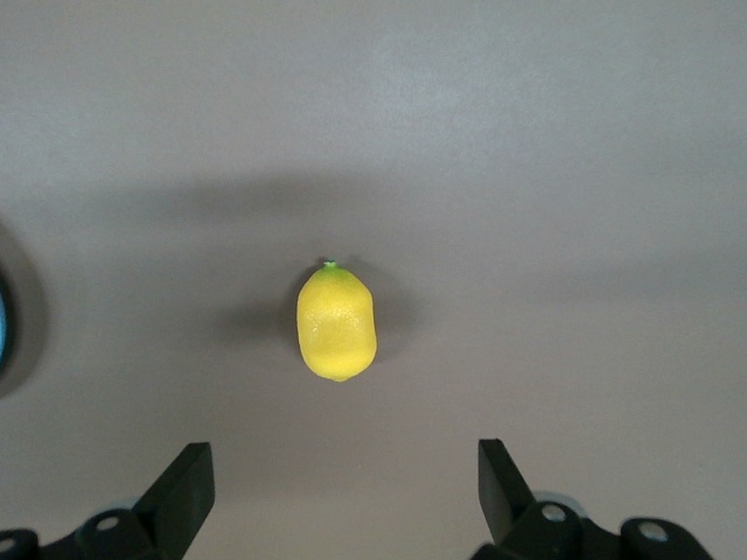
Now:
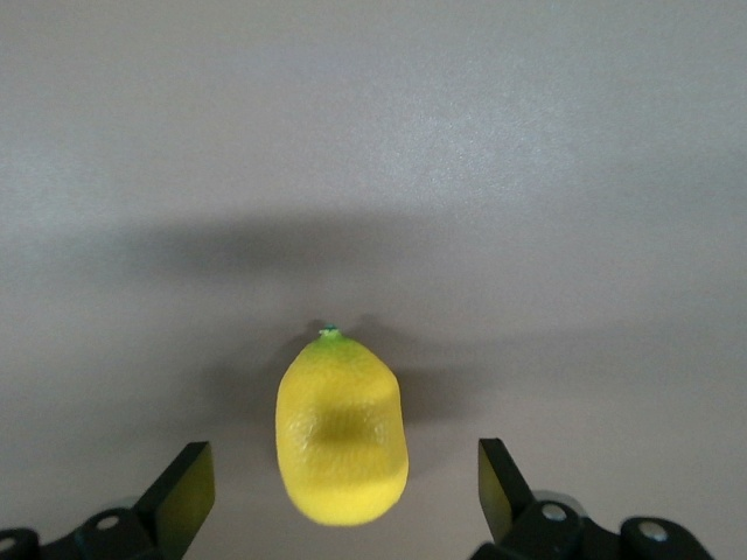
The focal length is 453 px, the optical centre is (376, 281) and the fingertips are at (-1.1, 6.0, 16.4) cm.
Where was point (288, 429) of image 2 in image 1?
[306, 318]
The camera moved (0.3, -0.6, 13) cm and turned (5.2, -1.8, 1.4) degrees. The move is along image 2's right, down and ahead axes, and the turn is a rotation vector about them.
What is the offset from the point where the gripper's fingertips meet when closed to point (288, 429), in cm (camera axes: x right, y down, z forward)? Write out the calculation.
In image 1: (306, 318)
Lens distortion: small
With the camera's turn undone = (306, 318) rotated by (-5.2, 1.8, -1.4) degrees = (321, 361)
Shift in y = 361 - 429 = -68 px
Pixels from centre = 361 - 281 = 80 px
Depth = (focal length * move down - pixels from centre * move ahead) / shift = (453 * (-0.6) - 80 * 13) / (-68) = (-271.8 - 1040) / (-68) = -1311.8 / (-68) = 19.3 cm
Right of the camera = (x - centre x) * depth / focal length = (288 - 376) * 19.3 / 453 = -3.7 cm
Down from the camera = (y - centre y) * depth / focal length = (429 - 281) * 19.3 / 453 = 6.3 cm
From the fingertips = (right, down, depth) - fingertips = (-3.7, 6.3, 19.3) - (-1.1, 6.0, 16.4) = (-2.6, 0.3, 2.9) cm
Between the fingers? no
